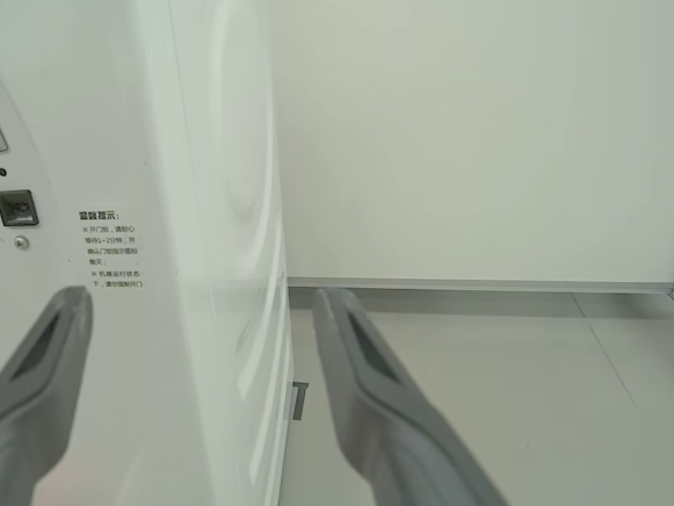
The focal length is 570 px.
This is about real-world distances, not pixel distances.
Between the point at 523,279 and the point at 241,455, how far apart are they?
59.7 cm

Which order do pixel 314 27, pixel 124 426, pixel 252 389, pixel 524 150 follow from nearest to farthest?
pixel 124 426 < pixel 252 389 < pixel 314 27 < pixel 524 150

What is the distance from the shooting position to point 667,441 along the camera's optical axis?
2.350ft

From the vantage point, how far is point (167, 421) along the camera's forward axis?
0.295 m

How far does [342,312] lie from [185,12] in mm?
225

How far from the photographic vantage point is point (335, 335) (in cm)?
9.3

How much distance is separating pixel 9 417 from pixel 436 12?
29.03 inches

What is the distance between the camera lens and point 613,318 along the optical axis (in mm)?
928

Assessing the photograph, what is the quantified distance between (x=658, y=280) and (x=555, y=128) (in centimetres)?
26.7

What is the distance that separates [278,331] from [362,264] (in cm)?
29.7

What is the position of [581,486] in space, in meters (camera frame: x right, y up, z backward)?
(0.239, -0.236, -0.653)

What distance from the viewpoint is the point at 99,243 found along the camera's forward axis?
0.809ft

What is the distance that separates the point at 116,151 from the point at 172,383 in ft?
0.407

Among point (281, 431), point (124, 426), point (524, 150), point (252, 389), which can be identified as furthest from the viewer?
point (524, 150)

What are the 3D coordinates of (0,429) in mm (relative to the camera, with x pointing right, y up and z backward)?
(-40, -22, -61)

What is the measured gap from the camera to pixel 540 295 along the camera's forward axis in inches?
38.92

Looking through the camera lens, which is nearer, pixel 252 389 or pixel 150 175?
pixel 150 175

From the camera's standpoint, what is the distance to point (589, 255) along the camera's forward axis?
875 millimetres

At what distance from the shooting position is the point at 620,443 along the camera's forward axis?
27.94 inches

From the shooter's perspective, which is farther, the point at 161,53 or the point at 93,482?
the point at 93,482

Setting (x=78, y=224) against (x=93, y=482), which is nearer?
(x=78, y=224)

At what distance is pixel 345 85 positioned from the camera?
2.483 feet

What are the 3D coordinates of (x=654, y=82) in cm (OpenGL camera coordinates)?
(35.5, 19.6, -76.4)
